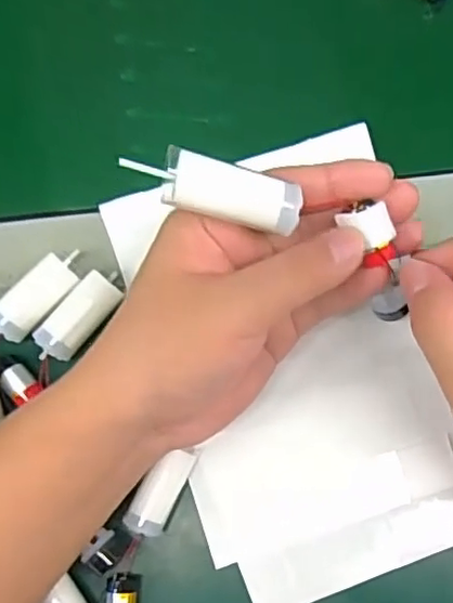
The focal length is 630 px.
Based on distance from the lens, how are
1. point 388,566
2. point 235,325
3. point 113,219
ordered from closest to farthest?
1. point 235,325
2. point 388,566
3. point 113,219

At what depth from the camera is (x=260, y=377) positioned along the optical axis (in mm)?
304

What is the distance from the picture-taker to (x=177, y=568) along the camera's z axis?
0.335m

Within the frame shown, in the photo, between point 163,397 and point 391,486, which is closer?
point 163,397

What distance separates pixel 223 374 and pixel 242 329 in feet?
0.065

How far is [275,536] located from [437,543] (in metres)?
0.091

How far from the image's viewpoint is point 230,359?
254 mm

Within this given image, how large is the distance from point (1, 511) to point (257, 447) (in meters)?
0.141

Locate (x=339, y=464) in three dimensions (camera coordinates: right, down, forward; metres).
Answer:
(0.062, 0.091, 0.340)

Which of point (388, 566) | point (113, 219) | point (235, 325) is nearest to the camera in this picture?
point (235, 325)

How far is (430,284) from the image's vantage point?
0.255m

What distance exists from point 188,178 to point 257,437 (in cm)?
15.3

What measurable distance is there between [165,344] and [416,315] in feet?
0.333

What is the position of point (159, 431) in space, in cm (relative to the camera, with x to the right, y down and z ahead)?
(-2.9, 5.7, 27.6)

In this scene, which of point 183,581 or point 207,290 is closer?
point 207,290

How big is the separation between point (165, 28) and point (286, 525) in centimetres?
28.9

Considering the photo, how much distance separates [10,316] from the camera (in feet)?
1.149

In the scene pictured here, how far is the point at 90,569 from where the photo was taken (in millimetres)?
319

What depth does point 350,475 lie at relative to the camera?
1.107ft

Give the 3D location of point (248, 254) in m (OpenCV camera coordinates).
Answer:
(0.011, -0.017, 0.280)

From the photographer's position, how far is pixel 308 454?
0.343 meters

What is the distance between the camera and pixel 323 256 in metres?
0.262
